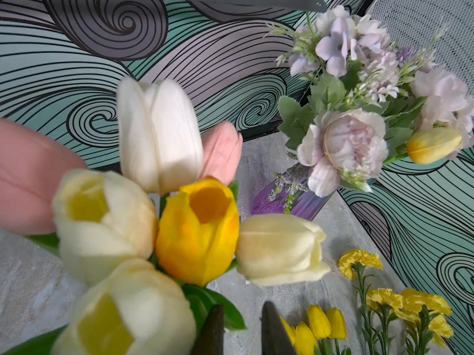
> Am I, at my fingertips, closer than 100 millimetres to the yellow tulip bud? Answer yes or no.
no
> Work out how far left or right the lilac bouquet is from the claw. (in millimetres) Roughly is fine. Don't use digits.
seventy-eight millimetres to the right
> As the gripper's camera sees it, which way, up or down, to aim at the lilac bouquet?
up
